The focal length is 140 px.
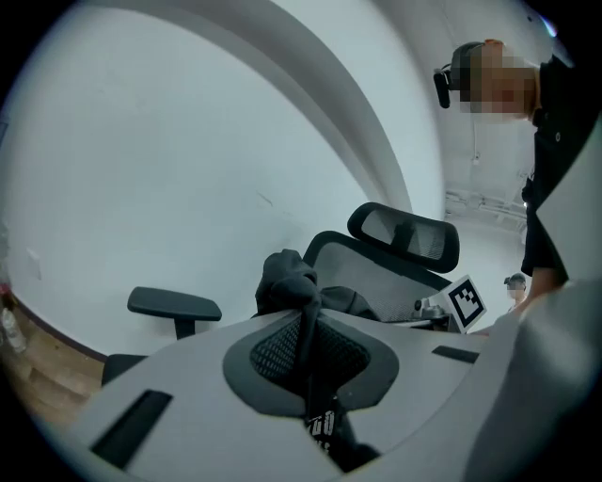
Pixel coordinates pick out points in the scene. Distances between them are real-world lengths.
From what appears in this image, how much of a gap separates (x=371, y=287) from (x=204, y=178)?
56.2 cm

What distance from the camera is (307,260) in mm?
497

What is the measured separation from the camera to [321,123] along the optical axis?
452 millimetres

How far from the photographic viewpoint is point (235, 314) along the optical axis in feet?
1.592

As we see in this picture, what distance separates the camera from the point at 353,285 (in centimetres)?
41.3

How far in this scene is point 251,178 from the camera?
39.2 centimetres

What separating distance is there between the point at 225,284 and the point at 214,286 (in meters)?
0.035

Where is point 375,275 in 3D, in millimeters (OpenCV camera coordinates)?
(224, 105, 394)

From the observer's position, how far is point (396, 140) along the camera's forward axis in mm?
498

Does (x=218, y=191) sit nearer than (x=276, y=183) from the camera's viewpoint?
Yes

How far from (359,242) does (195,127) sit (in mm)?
598

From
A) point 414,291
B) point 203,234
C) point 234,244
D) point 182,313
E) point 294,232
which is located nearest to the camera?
point 182,313

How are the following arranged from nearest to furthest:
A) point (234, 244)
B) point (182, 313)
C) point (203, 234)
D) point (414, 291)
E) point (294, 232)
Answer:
point (182, 313) → point (414, 291) → point (203, 234) → point (234, 244) → point (294, 232)

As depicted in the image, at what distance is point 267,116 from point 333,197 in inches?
15.61

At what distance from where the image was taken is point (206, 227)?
0.360 metres

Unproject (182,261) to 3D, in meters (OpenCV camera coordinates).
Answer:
(-0.346, 0.061, 0.342)

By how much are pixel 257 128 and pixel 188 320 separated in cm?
56.8

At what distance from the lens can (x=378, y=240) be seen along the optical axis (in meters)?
0.434

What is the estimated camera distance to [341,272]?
447mm

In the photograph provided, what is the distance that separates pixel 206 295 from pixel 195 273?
0.088 m

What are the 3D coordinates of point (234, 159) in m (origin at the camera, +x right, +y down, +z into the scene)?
(-0.189, -0.229, 0.348)

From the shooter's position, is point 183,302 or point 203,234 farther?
point 203,234

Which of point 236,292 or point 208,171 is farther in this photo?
point 236,292
